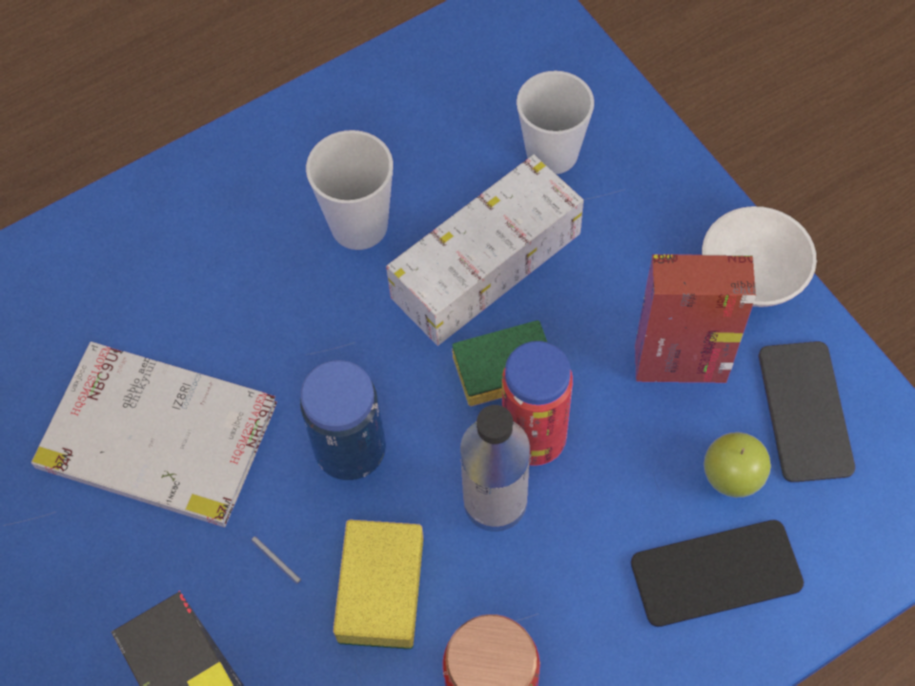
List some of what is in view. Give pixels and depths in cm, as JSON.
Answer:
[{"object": "book", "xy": [155, 433], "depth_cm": 136.7}, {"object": "jar", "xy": [343, 419], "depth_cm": 124.1}]

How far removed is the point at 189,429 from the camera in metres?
1.37

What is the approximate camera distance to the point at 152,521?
4.403 ft

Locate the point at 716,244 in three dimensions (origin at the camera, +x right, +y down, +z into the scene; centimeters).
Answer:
(26.0, -9.9, 143.8)

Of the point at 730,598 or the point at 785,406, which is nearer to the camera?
the point at 730,598

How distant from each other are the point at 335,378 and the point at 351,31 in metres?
1.34

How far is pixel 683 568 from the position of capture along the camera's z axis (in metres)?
1.30

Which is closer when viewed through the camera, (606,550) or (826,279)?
(606,550)

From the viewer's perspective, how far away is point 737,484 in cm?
129.8

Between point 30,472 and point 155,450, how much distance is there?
12.3cm

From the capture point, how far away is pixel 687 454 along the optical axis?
1358 mm

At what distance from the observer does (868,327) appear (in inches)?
86.30

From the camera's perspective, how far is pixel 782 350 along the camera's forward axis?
4.580 feet

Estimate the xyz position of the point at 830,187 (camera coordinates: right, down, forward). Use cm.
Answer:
(60.2, -25.1, 230.7)

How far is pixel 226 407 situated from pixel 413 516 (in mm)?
211

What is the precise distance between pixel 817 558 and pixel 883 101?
1283mm

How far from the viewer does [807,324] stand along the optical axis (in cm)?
141.7

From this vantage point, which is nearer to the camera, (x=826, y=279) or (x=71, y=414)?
(x=71, y=414)
